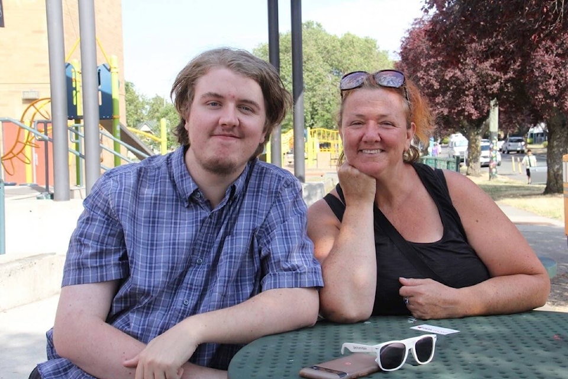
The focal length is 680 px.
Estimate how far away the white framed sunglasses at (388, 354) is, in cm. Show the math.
Edge pixels: (340, 352), (435, 342)
True size ≈ 24.2 cm
Size in the image = √((435 - 340)² + (352 - 342)²) = 96 px
Distance from the camera = focal length × true size / size in the image = 680 × 24.2 / 96 = 171.4 cm
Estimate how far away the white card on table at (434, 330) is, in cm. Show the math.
Edge pixels: (410, 327), (459, 331)
True size ≈ 15.2 cm
Size in the image = √((459 - 410)² + (331 - 327)²) = 49 px
Distance from the camera = focal length × true size / size in the image = 680 × 15.2 / 49 = 210.9 cm
